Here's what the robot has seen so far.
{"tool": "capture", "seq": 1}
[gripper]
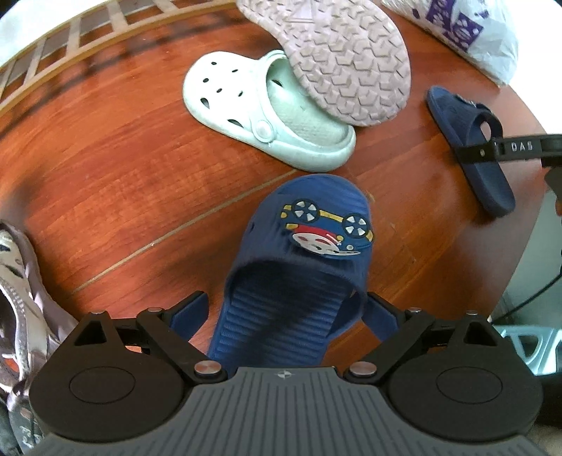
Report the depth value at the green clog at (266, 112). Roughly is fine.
7in
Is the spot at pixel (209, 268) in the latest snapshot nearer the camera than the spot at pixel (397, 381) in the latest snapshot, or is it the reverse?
the spot at pixel (397, 381) in the latest snapshot
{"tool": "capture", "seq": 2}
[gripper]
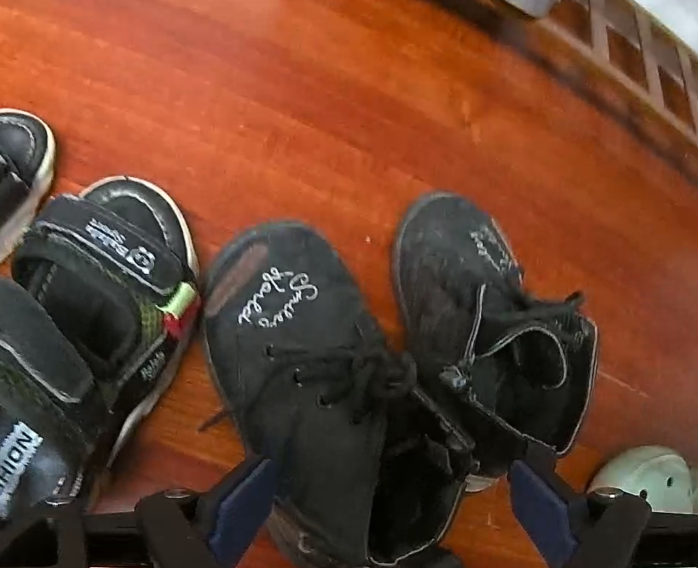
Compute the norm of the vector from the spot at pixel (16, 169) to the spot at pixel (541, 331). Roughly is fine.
9in
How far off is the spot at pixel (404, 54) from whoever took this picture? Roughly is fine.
16in
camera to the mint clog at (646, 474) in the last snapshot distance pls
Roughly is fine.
11in
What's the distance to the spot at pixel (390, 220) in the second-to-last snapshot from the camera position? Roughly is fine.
9in
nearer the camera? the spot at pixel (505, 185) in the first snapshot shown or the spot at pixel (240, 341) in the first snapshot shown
the spot at pixel (240, 341) in the first snapshot shown
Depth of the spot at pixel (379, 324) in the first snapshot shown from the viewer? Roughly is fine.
4in
